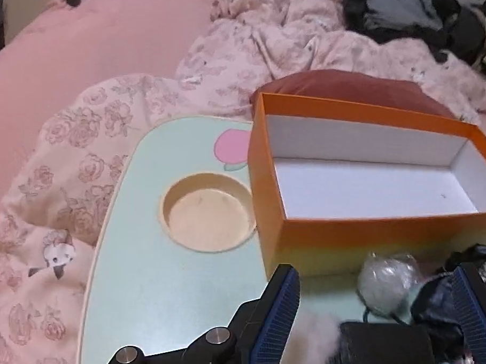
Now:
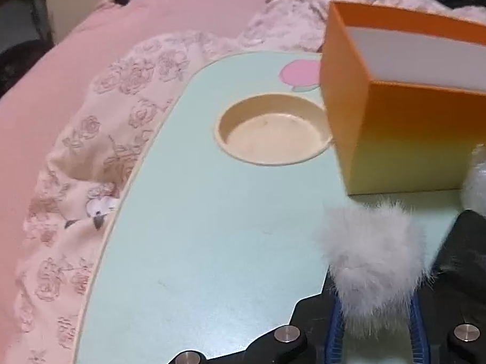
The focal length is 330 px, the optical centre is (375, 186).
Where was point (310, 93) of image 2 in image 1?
[239, 171]
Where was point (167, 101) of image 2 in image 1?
[113, 159]
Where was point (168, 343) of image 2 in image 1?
out of view
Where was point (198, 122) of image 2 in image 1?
[145, 202]
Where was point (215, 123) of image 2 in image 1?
[159, 203]
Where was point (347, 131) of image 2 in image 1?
[267, 233]
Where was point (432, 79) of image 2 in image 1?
[348, 156]
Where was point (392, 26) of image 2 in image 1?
[314, 114]
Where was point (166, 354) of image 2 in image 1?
out of view
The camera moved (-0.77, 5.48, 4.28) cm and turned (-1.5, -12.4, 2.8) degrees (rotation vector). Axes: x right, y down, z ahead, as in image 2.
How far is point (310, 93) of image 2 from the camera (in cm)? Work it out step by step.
In image 1: (239, 171)
Lens distortion: too large to triangulate
Depth ~ 23.7 cm
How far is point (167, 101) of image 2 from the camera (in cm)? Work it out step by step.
In image 1: (113, 159)
Lens distortion: too large to triangulate
Depth ~ 25.4 cm
